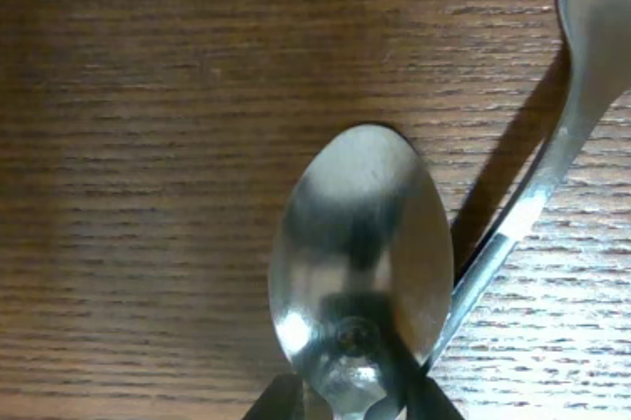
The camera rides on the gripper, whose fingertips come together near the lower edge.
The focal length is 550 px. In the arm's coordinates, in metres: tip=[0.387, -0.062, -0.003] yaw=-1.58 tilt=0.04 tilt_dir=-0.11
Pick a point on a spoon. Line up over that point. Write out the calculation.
Spoon: pixel (362, 253)
Where the gripper would land: (347, 401)
Offset right in the picture ≈ 0.003 m
Offset up in the picture ≈ 0.028 m
Picture right, in the arm's axes = (cos(yaw), sin(yaw)) = (cos(-1.58), sin(-1.58)) = (-0.009, -1.000)
Picture up, in the arm's axes = (-sin(yaw), cos(yaw)) = (1.000, -0.009)
Move = offset right × picture right + offset up × picture up = 0.003 × (-0.009, -1.000) + 0.028 × (1.000, -0.009) = (0.028, -0.003) m
New position = tip + move = (0.387, -0.062) + (0.028, -0.003) = (0.415, -0.065) m
Distance to move = √(0.028² + (-0.003)²) = 0.028 m
Lined up to begin with (within 0.02 m)? 0.028 ≥ 0.02, so no
